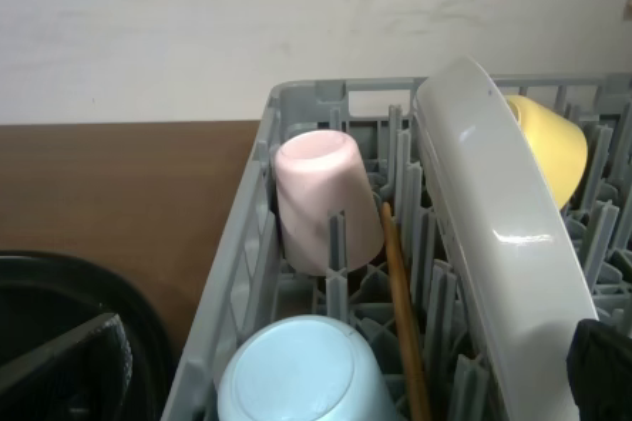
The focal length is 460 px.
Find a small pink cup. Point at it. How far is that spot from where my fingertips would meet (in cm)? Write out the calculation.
Where the fingertips would meet: at (345, 340), depth ≈ 9.5 cm
Small pink cup: at (323, 181), depth ≈ 29.8 cm
Ahead = object depth - fingertip depth = 29.8 - 9.5 = 20.3 cm
Right of the fingertips ≈ -1.4 cm
Down from the fingertips ≈ -2.8 cm
Straight-line distance = sqrt(ahead^2 + right^2 + down^2) = sqrt(20.3^2 + (-1.4)^2 + (-2.8)^2) = 20.5 cm
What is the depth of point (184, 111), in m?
0.627
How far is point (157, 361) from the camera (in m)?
0.281
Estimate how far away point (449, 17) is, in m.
0.567
